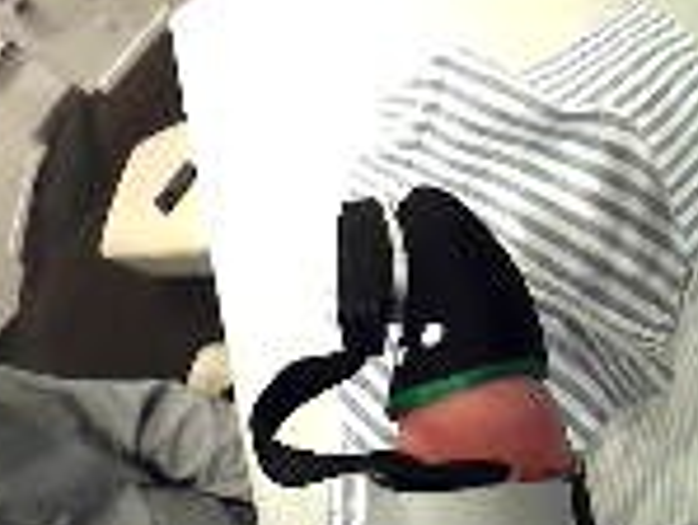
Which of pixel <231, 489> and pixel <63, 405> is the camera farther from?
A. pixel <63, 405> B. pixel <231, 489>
B
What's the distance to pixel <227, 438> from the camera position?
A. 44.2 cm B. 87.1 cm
A
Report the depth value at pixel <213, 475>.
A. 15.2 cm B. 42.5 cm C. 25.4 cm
B
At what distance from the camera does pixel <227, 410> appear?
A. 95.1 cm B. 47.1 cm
B
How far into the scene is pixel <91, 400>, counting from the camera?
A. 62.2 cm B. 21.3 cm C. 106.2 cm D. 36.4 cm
D
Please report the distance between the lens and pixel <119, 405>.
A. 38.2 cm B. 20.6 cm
A
